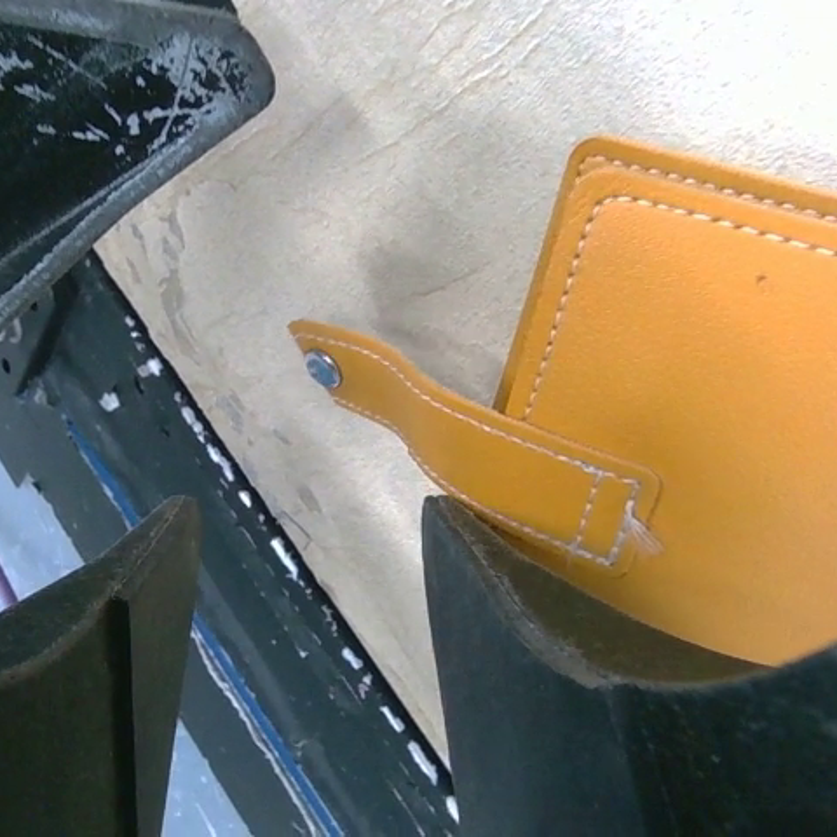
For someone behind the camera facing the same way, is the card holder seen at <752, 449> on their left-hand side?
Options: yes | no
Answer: no
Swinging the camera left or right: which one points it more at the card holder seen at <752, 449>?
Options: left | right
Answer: right
